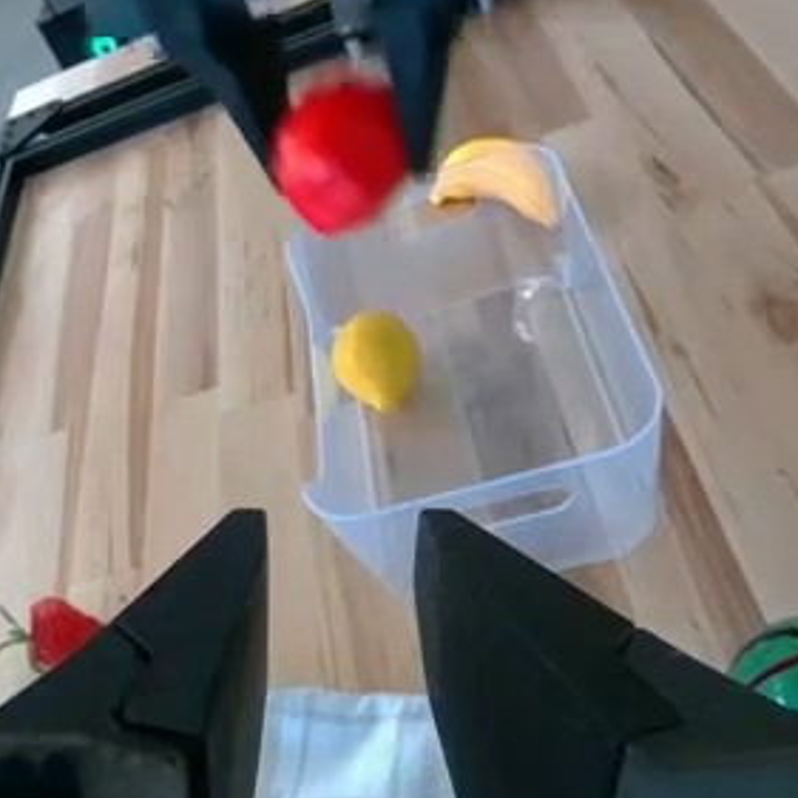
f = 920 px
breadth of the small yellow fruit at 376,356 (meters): 0.05
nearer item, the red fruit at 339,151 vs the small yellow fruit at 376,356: red fruit
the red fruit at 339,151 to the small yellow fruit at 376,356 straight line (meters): 0.15
